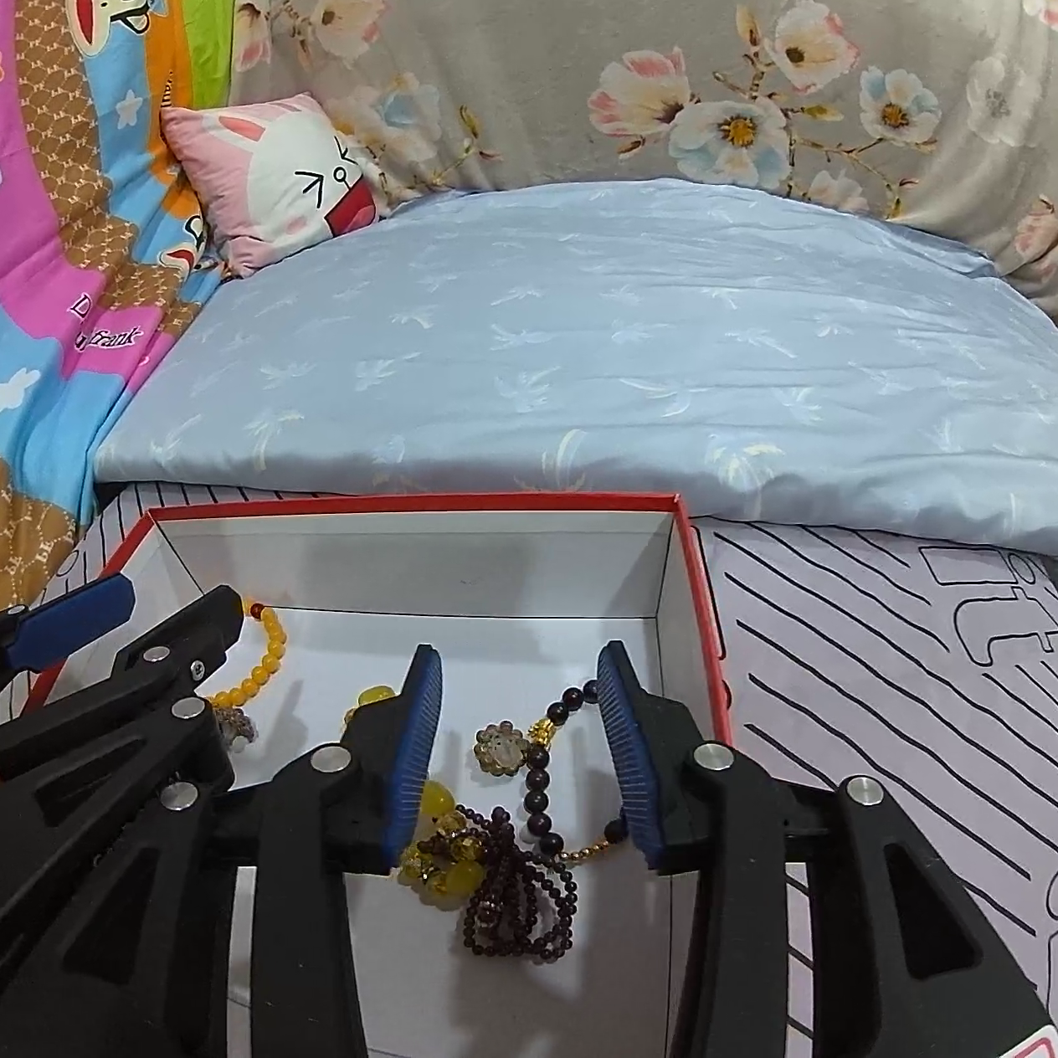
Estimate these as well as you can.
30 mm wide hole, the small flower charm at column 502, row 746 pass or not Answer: Yes
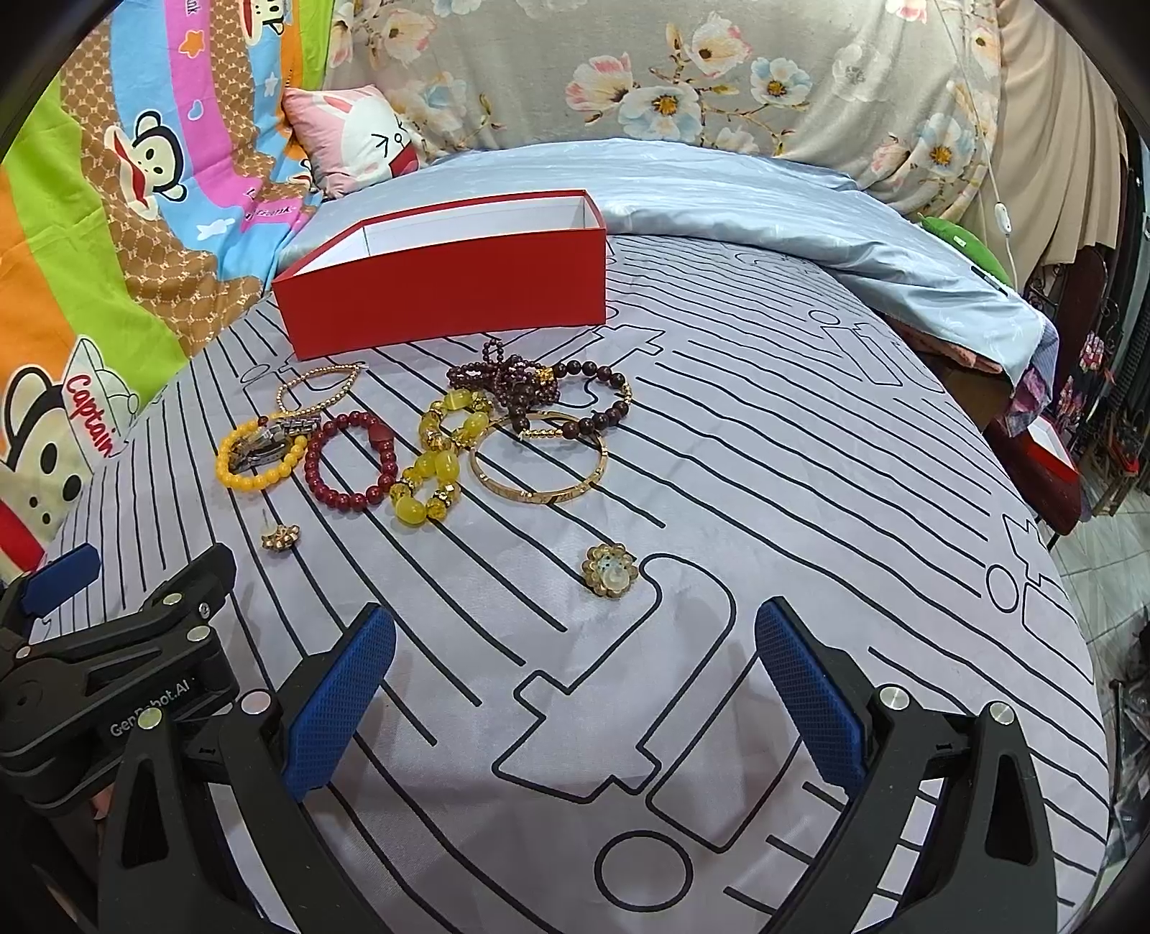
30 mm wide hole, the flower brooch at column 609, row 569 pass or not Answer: Yes
